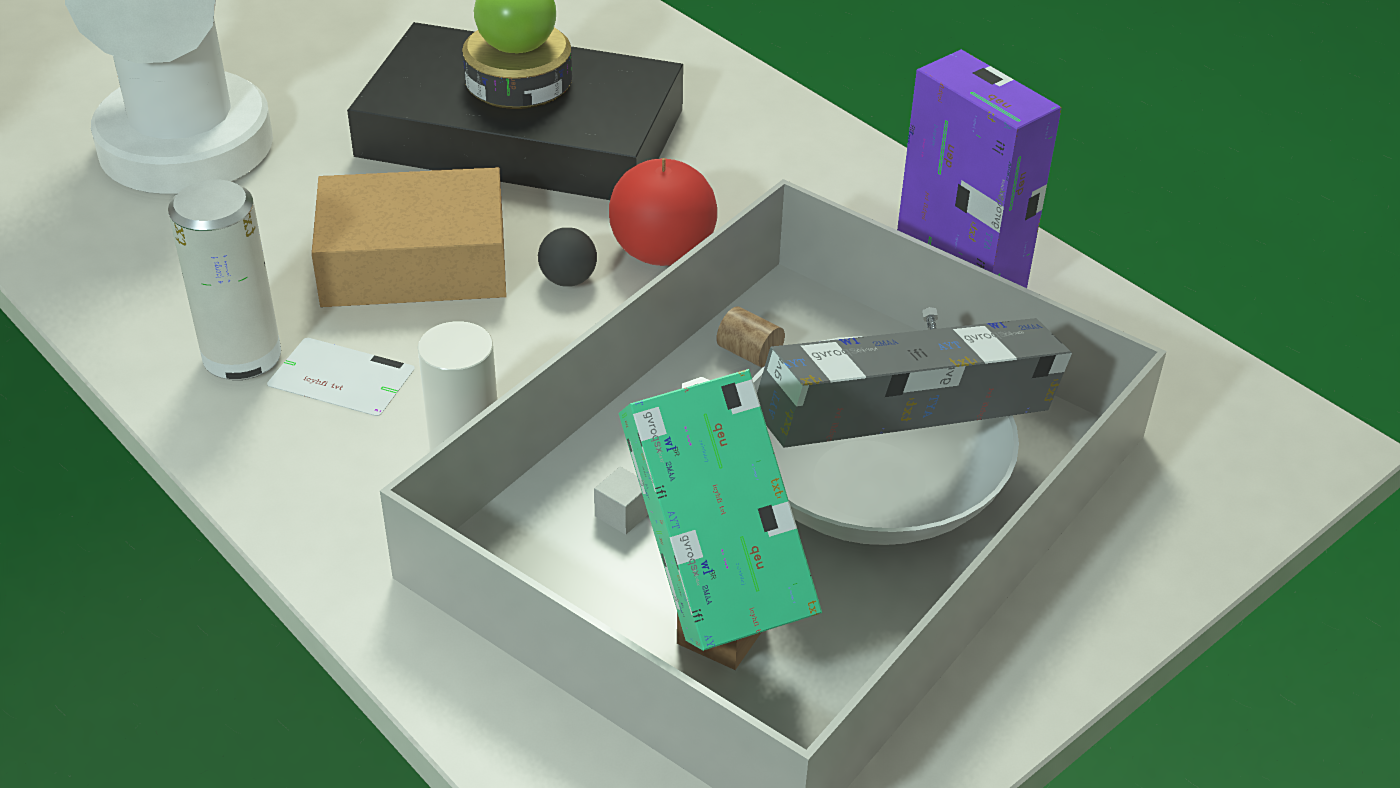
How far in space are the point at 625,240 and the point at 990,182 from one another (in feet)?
0.87

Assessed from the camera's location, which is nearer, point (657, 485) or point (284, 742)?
point (657, 485)

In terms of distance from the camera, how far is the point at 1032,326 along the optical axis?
107.6cm

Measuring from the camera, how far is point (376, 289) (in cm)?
121.6

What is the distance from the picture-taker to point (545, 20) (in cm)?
130.3

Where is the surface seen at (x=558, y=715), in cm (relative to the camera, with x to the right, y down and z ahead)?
(-7.9, 18.0, 96.1)

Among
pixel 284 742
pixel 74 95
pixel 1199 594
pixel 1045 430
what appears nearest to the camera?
pixel 1199 594

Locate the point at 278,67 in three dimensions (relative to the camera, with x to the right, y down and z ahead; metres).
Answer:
(-0.359, -0.278, 1.458)

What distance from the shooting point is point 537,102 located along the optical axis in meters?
1.33

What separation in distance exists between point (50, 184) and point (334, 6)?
33.1 centimetres

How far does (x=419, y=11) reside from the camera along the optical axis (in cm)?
153.3

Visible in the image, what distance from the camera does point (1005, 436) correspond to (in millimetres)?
1075

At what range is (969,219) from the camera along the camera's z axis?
1.19 meters

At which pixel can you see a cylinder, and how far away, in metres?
[748, 335], 1.164 metres

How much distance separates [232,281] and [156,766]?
3.269 ft

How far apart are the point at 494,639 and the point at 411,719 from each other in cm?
6.8

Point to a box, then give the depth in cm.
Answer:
[526, 143], 130.9 cm

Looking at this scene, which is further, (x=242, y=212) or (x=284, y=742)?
(x=284, y=742)

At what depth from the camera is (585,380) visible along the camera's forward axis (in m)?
1.11
